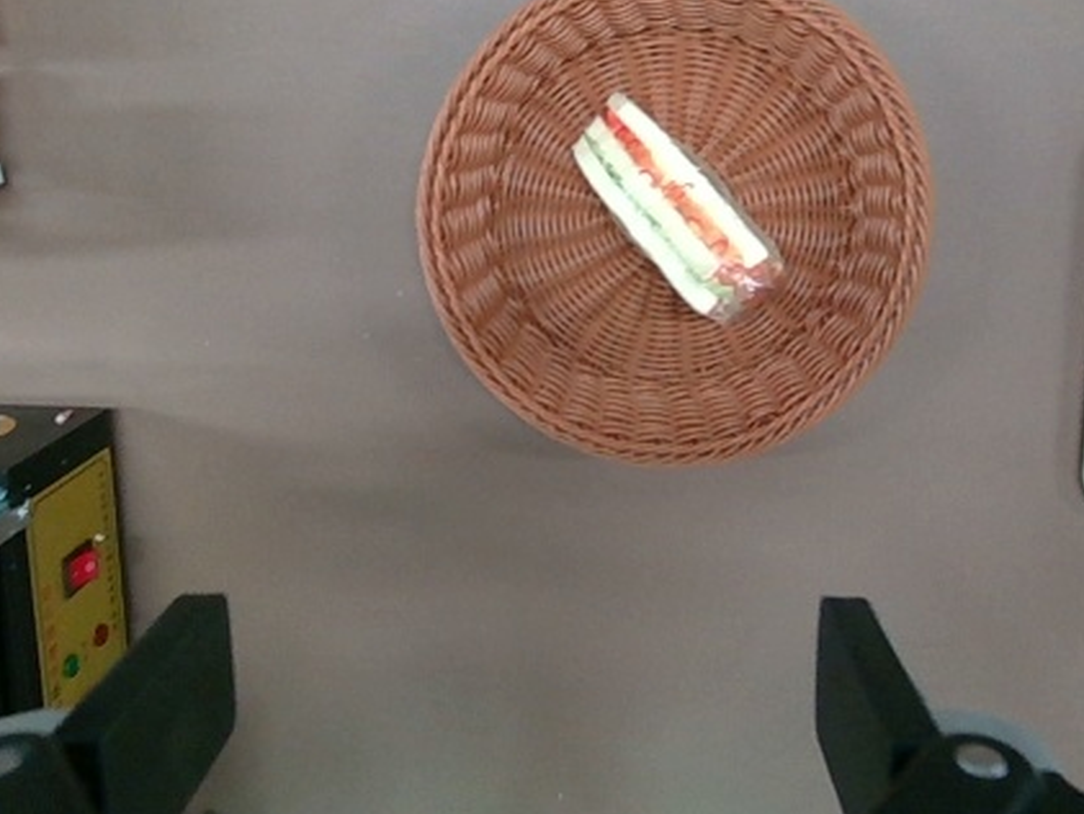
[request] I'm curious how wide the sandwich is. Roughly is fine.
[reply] Around 5 cm
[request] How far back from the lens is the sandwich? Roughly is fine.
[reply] Around 53 cm
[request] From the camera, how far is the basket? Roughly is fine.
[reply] Around 61 cm
